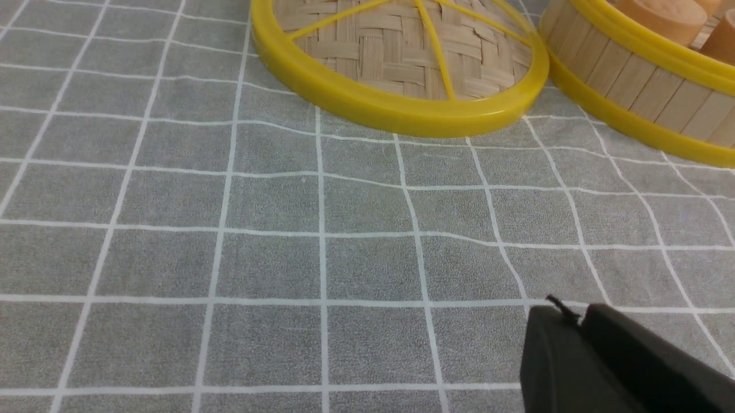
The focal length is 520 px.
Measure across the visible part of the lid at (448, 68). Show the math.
Actual size ≈ 20.7 cm
Endpoints: (268, 68), (548, 68)
Apparent size = 548 - 268 = 280 px
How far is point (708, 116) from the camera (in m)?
0.349
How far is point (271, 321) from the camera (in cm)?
22.3
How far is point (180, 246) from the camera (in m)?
0.241
